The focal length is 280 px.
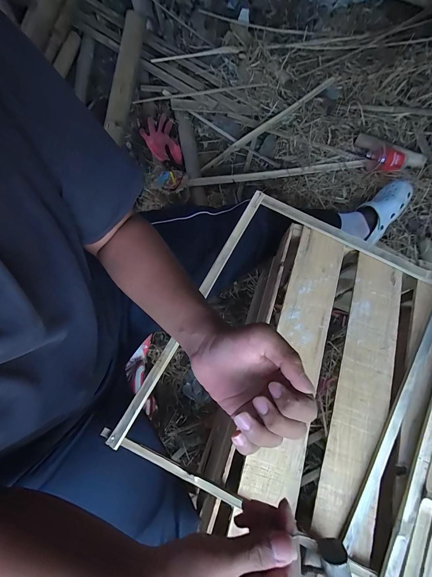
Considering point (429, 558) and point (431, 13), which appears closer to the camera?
point (429, 558)

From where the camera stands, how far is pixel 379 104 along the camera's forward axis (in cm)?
101.4

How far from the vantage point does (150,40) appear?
102.3 centimetres

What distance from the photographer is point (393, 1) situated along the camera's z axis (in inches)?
45.90

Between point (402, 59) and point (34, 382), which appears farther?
point (402, 59)

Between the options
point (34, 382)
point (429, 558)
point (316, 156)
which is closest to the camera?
point (34, 382)

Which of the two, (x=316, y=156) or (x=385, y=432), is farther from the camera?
(x=316, y=156)

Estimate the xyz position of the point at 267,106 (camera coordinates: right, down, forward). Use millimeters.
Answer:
(191, -670, 1029)

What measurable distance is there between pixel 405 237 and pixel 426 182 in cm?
20.5

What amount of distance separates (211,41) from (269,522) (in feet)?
4.658

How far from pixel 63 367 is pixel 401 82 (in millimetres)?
1386

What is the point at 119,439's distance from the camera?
41.8 cm

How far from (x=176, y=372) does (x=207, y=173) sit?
66.6 centimetres

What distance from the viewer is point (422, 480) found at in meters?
0.423

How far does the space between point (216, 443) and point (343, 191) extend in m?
0.880

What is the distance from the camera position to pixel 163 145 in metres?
0.961

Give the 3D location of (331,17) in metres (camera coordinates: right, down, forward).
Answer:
(0.489, -1.151, 1.189)

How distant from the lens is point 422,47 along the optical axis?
1064 mm

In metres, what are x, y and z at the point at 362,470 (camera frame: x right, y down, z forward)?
(0.233, 0.288, 0.444)

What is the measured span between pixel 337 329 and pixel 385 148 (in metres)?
0.627

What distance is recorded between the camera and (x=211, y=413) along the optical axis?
77.5 cm

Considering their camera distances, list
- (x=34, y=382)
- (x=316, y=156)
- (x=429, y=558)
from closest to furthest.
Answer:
(x=34, y=382) → (x=429, y=558) → (x=316, y=156)

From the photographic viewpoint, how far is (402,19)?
1.148 m
